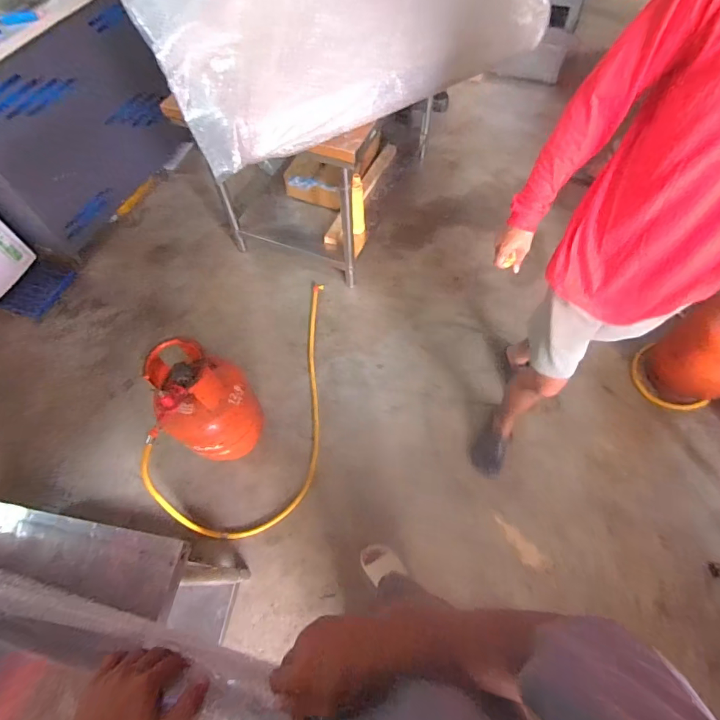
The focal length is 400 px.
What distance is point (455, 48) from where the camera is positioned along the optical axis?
147.0 centimetres

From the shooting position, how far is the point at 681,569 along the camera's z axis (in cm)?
144.0

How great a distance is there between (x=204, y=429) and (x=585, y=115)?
4.169ft

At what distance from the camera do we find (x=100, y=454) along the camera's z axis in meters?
1.73

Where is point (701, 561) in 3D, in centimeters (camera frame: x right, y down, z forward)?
(121.4, 72.1, 144.7)

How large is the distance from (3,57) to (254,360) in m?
1.61

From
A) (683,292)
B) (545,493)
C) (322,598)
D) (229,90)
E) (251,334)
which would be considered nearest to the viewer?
(683,292)

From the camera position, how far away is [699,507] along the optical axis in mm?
1531

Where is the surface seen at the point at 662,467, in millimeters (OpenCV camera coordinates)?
(1195, 430, 1614)

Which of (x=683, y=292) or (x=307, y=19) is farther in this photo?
(x=307, y=19)

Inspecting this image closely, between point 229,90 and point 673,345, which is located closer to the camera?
point 229,90

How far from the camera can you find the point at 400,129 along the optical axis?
8.049 ft

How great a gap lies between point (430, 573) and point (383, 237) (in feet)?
5.06

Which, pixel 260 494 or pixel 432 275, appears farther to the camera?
pixel 432 275

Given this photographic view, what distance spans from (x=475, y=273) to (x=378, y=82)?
1.01 meters

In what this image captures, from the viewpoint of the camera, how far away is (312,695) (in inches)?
15.04

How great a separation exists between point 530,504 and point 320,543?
80.2cm

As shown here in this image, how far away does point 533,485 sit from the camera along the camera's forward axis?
1.56 metres

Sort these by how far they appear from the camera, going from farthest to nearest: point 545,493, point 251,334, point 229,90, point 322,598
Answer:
1. point 251,334
2. point 545,493
3. point 322,598
4. point 229,90

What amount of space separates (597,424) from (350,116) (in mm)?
1527

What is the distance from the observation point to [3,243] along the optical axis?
2065 millimetres

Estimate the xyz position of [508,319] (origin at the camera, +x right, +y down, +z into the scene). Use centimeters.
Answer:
(73.6, -19.7, 202.4)

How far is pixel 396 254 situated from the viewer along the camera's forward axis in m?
2.09
